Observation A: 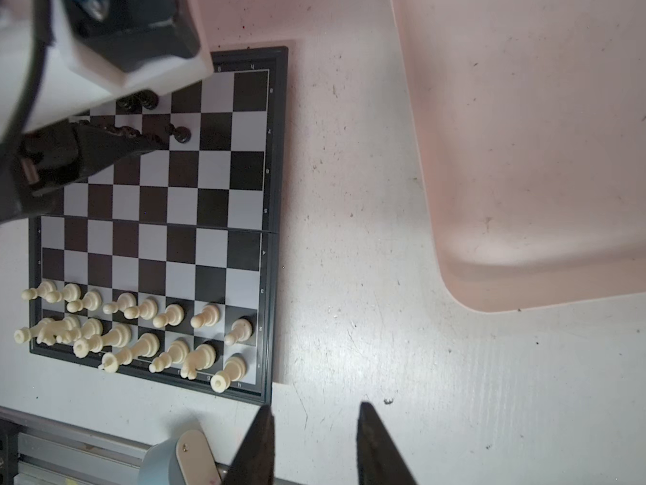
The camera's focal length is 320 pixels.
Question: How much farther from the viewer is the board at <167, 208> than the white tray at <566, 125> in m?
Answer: About 0.050 m.

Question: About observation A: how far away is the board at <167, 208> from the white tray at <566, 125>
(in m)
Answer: About 0.286 m.

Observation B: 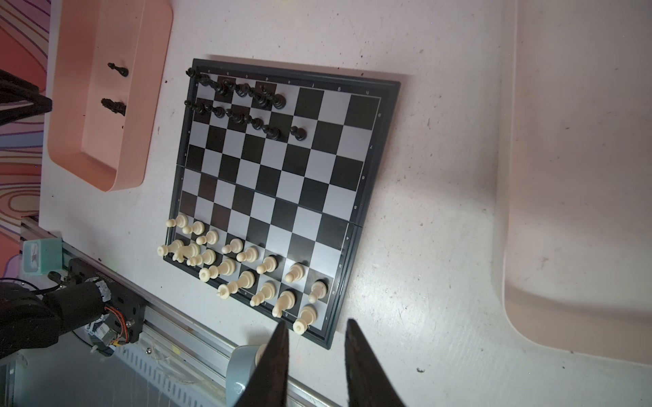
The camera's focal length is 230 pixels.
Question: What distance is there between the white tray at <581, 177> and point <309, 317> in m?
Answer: About 0.250 m.

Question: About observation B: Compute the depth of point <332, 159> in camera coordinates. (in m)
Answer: About 0.223 m.

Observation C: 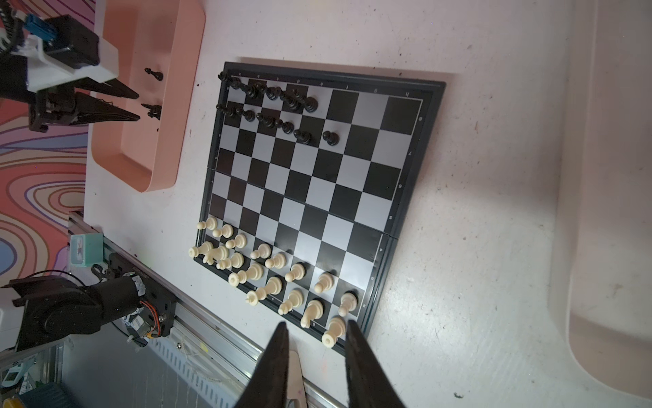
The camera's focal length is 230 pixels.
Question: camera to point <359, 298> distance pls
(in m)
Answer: About 0.220 m.

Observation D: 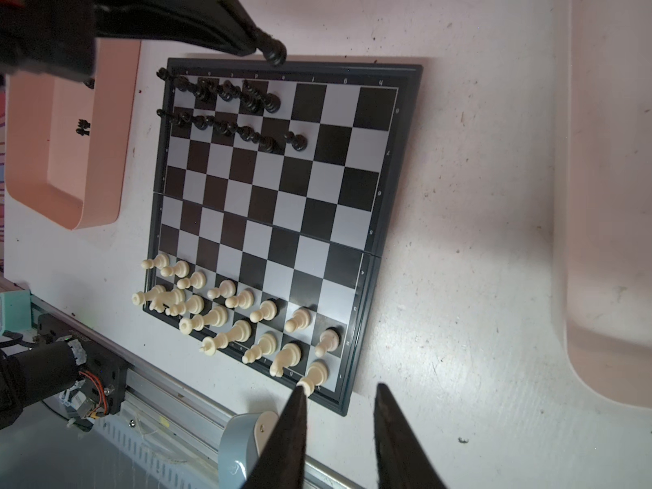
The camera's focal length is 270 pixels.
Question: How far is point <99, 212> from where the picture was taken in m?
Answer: About 0.335 m.

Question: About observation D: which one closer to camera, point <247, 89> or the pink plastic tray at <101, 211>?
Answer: Point <247, 89>.

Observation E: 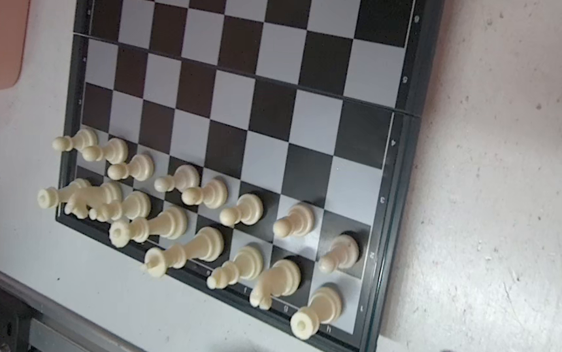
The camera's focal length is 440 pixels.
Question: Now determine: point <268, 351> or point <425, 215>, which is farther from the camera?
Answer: Point <268, 351>.

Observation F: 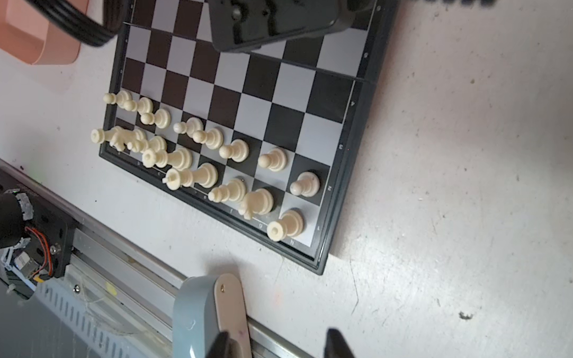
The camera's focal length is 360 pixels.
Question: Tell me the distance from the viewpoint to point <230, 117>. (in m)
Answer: About 0.273 m.

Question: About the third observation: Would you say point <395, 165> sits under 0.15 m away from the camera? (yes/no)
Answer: No.

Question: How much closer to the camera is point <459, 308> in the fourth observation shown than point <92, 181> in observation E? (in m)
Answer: 0.139 m.

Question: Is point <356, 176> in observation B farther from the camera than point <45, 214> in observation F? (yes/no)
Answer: No.

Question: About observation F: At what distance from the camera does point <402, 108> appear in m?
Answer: About 0.234 m.

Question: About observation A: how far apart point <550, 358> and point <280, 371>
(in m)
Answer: About 0.193 m.

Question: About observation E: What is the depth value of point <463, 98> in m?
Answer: About 0.204 m.

